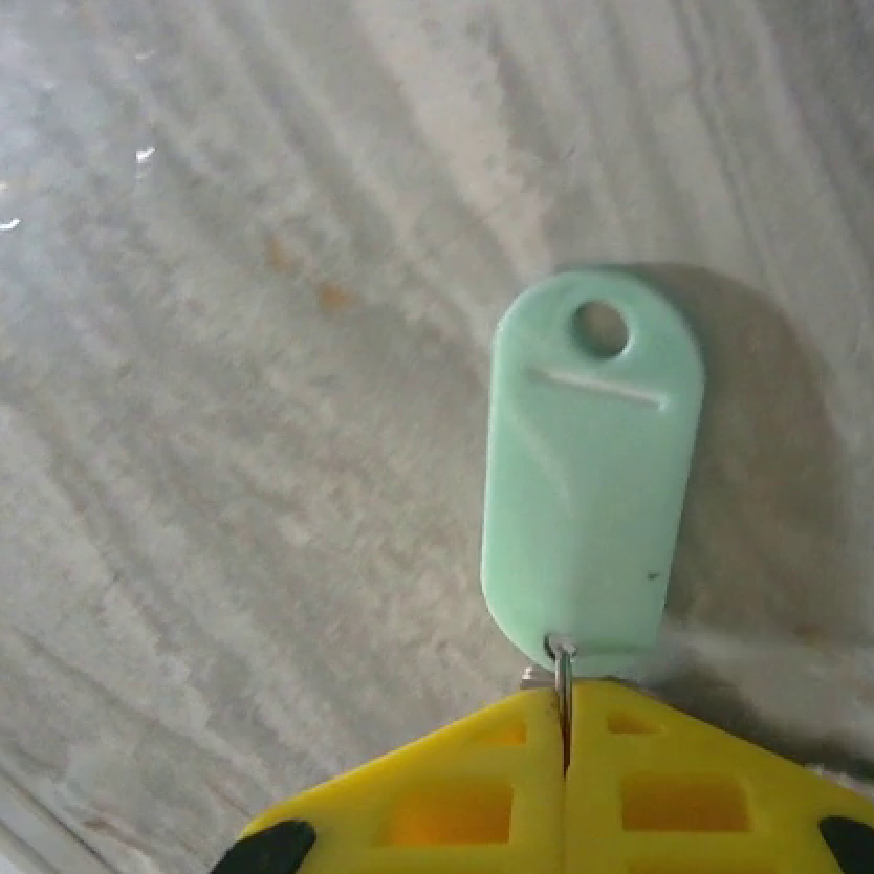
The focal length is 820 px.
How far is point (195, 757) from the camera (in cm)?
15.9
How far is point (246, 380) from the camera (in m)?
0.103
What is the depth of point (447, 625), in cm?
11.3
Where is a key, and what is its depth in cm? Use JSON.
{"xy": [596, 470], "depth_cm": 8.7}
